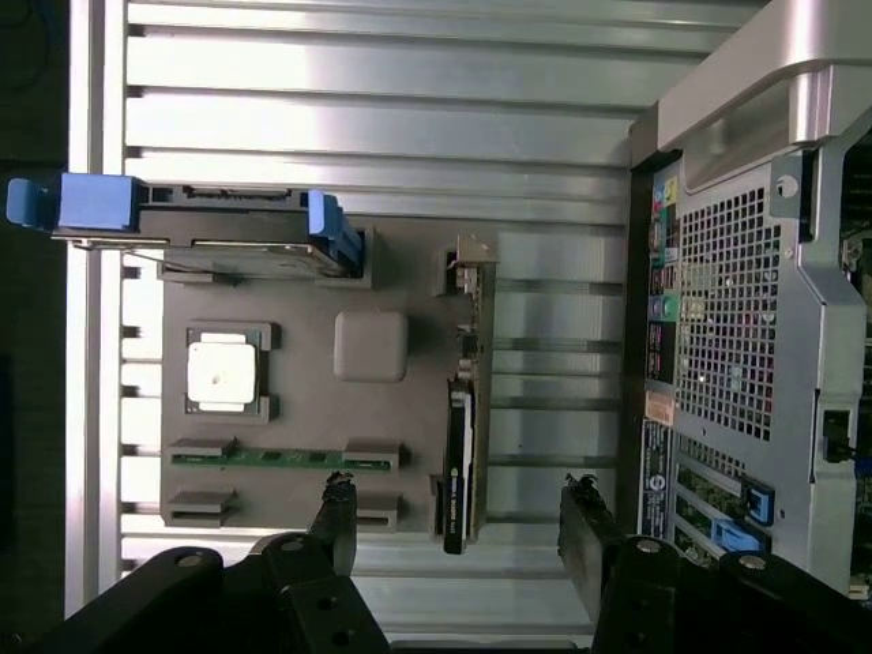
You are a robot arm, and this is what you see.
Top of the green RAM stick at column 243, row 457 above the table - 3.3 centimetres
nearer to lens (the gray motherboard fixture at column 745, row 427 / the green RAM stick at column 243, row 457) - the gray motherboard fixture
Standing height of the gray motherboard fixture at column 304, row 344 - 16.2 centimetres
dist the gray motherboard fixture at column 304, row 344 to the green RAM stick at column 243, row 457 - 8.2 centimetres
